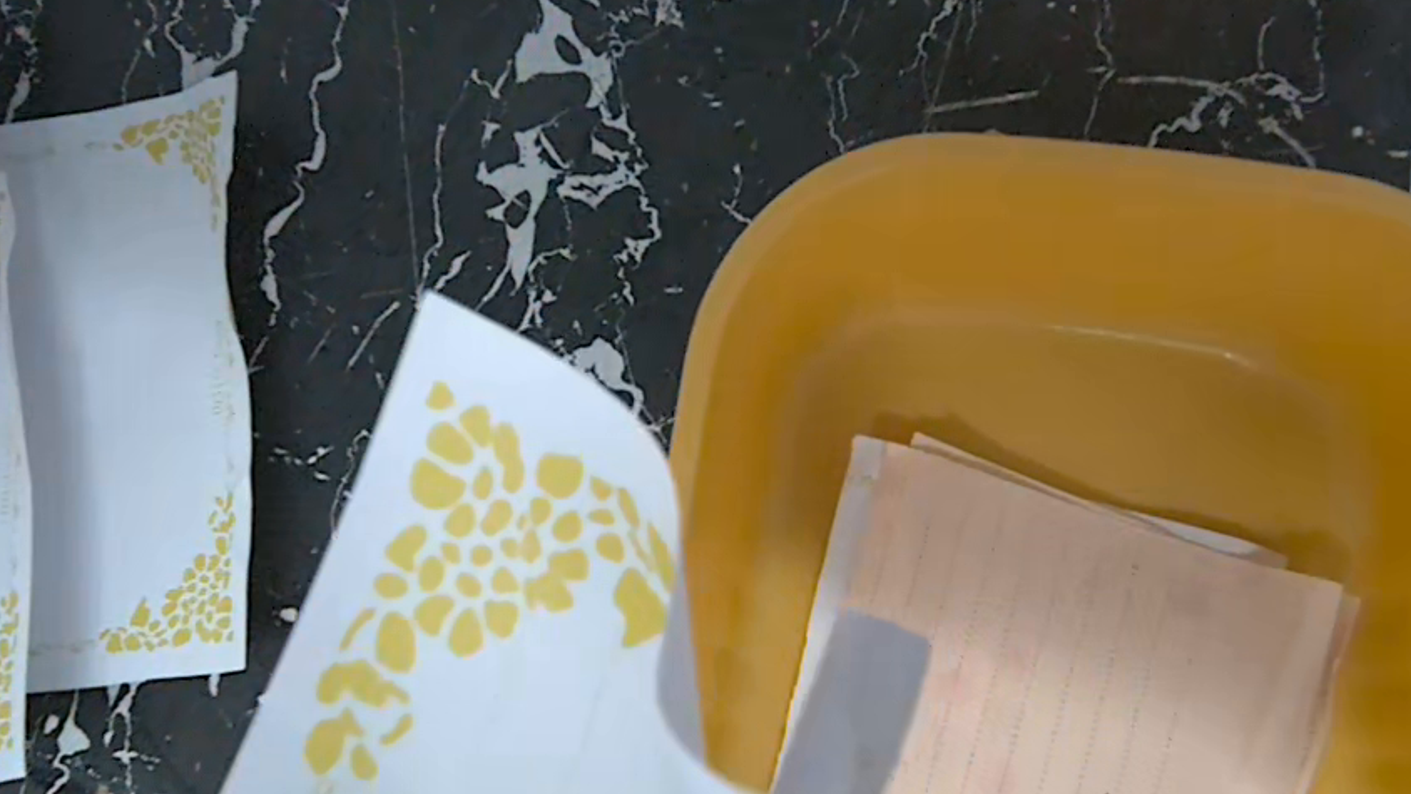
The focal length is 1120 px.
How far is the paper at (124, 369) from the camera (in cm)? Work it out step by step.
Actual size ≈ 14.5 cm
Edge pixels: (97, 112), (158, 676)
Size in pixels = √((158 - 97)² + (676 - 112)²) = 567 px
Depth = focal length · actual size / size in pixels = 1120 · 14.5 / 567 = 28.6 cm
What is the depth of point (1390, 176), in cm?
27.4
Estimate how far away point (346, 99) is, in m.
0.304
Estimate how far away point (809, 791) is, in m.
0.091
